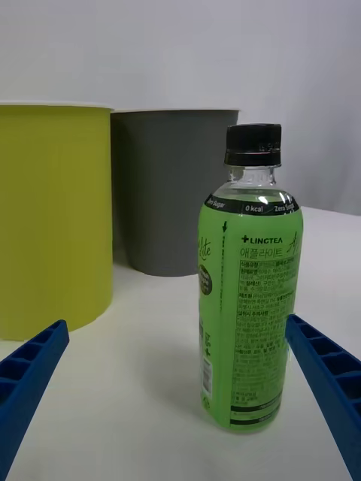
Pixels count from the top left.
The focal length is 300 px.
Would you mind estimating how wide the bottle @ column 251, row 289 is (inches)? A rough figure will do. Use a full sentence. The span of the bottle @ column 251, row 289 from edge to edge is 2in.
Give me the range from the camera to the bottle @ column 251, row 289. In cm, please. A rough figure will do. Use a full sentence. The bottle @ column 251, row 289 has a depth from the camera of 17cm.
